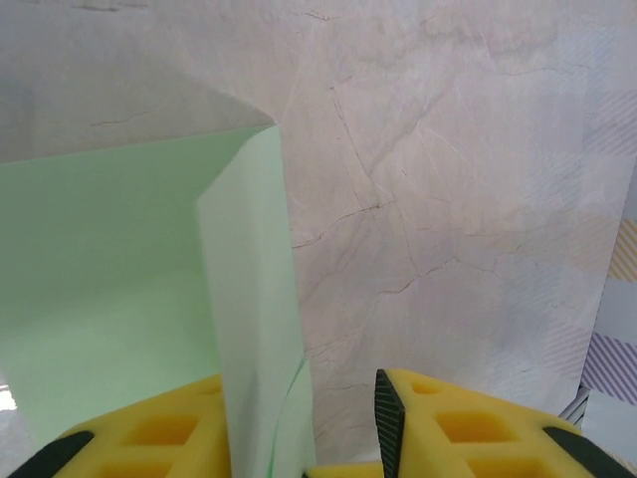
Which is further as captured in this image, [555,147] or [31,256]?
[555,147]

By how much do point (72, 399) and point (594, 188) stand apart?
46.6 cm

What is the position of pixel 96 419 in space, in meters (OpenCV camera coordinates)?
(-0.037, 0.031, 0.066)

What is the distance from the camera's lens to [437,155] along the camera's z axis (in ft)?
0.666

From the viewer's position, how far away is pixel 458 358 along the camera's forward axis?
27.3cm

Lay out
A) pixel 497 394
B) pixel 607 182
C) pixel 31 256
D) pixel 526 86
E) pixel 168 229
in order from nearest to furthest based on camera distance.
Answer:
pixel 31 256, pixel 168 229, pixel 526 86, pixel 497 394, pixel 607 182

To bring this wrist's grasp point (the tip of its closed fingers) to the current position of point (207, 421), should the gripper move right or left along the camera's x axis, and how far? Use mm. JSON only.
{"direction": "left", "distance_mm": 19}

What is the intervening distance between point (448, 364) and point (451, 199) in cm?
11.7

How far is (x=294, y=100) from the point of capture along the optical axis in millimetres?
139

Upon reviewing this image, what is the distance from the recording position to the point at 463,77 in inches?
7.99

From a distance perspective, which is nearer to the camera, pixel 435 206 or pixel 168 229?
pixel 168 229

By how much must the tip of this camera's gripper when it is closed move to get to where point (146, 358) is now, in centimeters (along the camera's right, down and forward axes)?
(-5.4, 0.3, 3.2)

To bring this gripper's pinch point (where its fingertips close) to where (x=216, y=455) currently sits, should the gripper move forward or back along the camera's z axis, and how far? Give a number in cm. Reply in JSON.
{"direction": "back", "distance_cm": 3.4}

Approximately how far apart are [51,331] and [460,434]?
10.4 centimetres

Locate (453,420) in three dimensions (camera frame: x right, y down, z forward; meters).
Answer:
(0.025, 0.032, 0.069)

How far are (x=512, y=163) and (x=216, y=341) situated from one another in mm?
226

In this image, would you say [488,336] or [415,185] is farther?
[488,336]

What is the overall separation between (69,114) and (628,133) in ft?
1.770

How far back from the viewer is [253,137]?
0.430ft

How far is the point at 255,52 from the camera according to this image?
0.412ft

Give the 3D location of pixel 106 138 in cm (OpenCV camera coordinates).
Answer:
(-5.5, -2.7, 10.4)

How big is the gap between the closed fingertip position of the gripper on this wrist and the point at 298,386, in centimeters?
8.2

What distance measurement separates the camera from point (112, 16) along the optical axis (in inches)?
3.88

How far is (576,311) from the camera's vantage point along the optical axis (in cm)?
45.3

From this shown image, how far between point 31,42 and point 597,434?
0.797 m

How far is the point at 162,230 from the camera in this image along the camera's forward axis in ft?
0.390

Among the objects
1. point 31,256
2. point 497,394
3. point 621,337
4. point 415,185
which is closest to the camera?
point 31,256
